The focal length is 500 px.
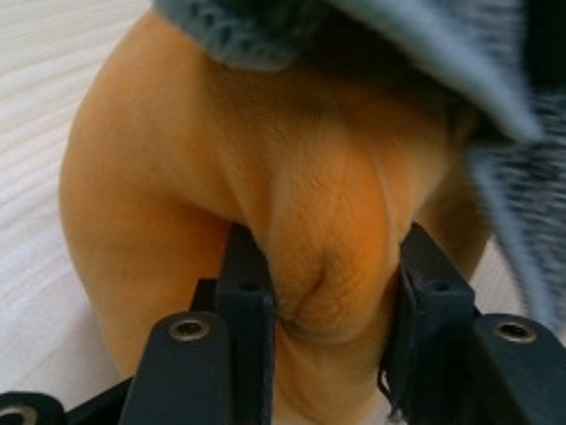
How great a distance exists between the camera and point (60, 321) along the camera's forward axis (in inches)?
6.26

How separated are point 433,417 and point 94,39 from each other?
0.250 metres

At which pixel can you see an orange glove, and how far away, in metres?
(253,205), 0.083 metres

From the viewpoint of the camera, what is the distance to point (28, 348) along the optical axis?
0.150 metres

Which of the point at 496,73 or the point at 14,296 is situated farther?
the point at 14,296

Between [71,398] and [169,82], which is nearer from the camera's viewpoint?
[169,82]

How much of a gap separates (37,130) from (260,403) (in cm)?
17.5

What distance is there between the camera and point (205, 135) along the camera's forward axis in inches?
3.17

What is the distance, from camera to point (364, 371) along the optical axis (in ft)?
0.297

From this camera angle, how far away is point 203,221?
9.5cm

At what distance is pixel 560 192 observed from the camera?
98 mm

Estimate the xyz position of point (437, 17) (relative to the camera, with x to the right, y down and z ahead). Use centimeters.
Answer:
(2.2, -2.7, 7.0)

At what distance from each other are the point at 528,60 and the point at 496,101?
1.1 centimetres

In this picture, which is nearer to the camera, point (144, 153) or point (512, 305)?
point (144, 153)

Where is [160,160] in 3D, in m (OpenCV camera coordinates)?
(-0.022, -0.009, 0.087)

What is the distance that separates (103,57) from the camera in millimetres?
251

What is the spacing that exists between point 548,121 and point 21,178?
178 millimetres

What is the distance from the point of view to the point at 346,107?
8.2cm
